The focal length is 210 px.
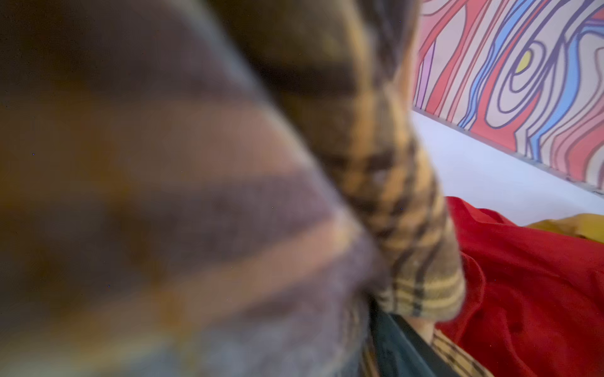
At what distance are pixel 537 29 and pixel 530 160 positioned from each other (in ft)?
0.667

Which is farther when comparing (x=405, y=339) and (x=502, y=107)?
(x=502, y=107)

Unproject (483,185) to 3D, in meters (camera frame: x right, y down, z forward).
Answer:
(0.340, -0.004, 0.373)

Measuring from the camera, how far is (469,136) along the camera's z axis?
0.455 metres

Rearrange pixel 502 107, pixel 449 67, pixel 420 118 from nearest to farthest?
pixel 502 107 → pixel 449 67 → pixel 420 118

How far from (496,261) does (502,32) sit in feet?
1.285

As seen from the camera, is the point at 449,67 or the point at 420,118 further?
the point at 420,118

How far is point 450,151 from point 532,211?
0.534ft

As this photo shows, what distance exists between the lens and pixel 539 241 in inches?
8.49

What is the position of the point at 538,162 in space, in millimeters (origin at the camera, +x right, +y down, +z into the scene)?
(456, -44, 388)

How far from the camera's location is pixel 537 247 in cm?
21.4

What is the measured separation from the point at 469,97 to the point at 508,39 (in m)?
0.110

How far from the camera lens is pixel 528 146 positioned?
0.400 m

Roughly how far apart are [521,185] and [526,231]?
7.68 inches

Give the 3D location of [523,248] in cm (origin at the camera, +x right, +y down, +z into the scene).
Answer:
(24.4, 6.0, 22.0)

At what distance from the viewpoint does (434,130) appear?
0.496 metres

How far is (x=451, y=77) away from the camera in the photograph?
48.0cm

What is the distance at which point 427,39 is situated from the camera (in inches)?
19.52

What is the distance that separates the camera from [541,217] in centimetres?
31.4

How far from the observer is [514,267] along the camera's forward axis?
8.78 inches

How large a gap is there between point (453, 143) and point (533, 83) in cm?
13.9

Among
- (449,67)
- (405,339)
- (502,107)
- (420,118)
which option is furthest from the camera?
(420,118)

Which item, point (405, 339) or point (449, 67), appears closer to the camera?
point (405, 339)
